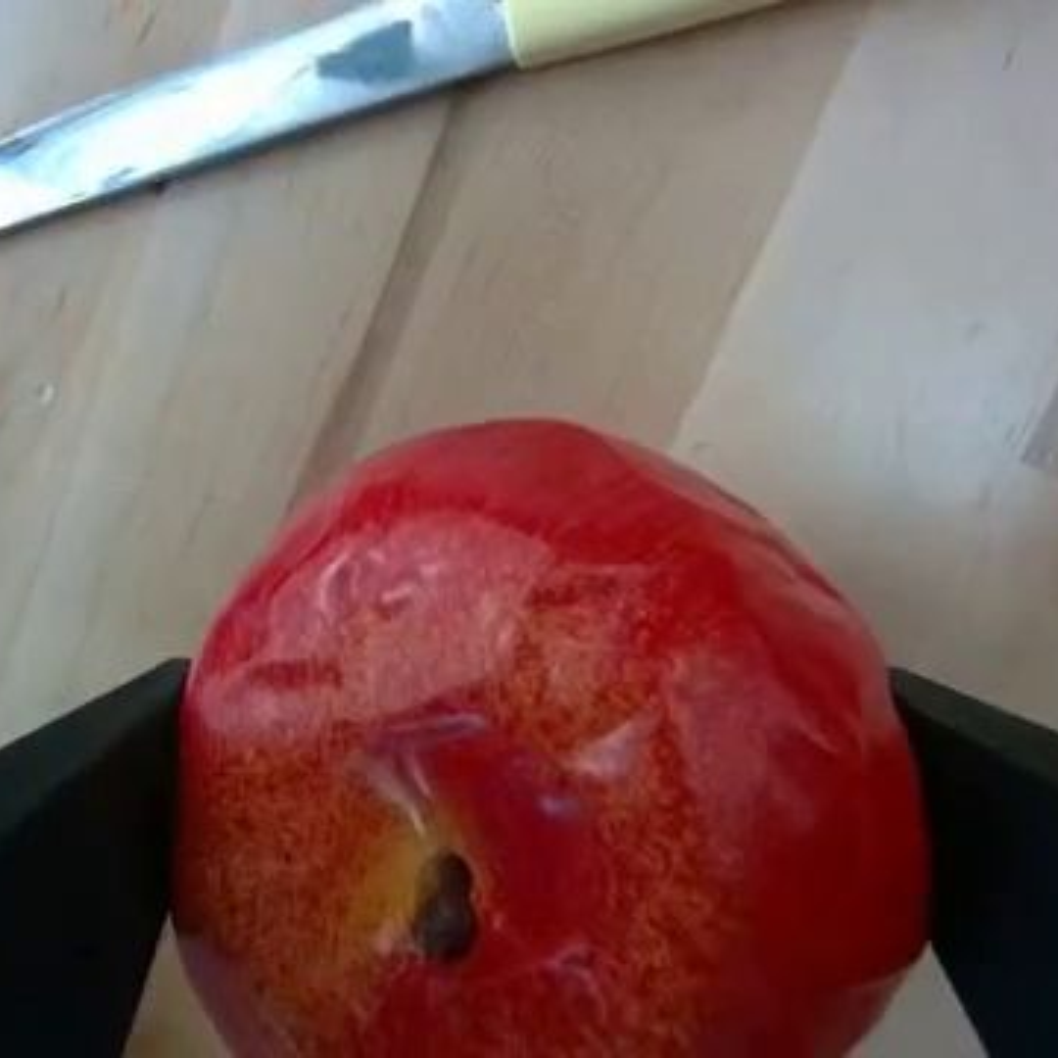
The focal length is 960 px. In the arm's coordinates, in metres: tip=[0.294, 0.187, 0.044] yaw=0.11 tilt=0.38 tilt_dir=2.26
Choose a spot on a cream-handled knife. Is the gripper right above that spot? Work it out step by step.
Cream-handled knife: pixel (409, 45)
Where the gripper would land: (534, 703)
Gap right in the image: about -0.020 m
Gap up in the image: about 0.089 m
Image right, in the arm's axes = (cos(yaw), sin(yaw)) = (cos(0.11), sin(0.11)) = (0.994, 0.110)
Image up, in the arm's axes = (-sin(yaw), cos(yaw)) = (-0.110, 0.994)
Move = gap right * image right + gap up * image up = -0.020 * (0.994, 0.110) + 0.089 * (-0.110, 0.994) = (-0.030, 0.086) m
Goal = tip + move = (0.294, 0.187) + (-0.030, 0.086) = (0.264, 0.273) m
Distance to move = sqrt((-0.030)^2 + 0.086^2) = 0.091 m
Lined up (within 0.02 m)? 0.091 >= 0.02, so no
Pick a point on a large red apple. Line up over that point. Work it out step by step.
Large red apple: pixel (551, 841)
Where the gripper would land: (534, 703)
Gap right in the image: about 0.006 m
Gap up in the image: about -0.004 m
Image right, in the arm's axes = (cos(yaw), sin(yaw)) = (cos(0.11), sin(0.11)) = (0.994, 0.110)
Image up, in the arm's axes = (-sin(yaw), cos(yaw)) = (-0.110, 0.994)
Move = gap right * image right + gap up * image up = 0.006 * (0.994, 0.110) + (-0.004) * (-0.110, 0.994) = (0.006, -0.003) m
Goal = tip + move = (0.294, 0.187) + (0.006, -0.003) = (0.300, 0.184) m
Distance to move = sqrt(0.006^2 + (-0.003)^2) = 0.007 m
Already lined up (within 0.02 m)? 0.007 < 0.02, so yes
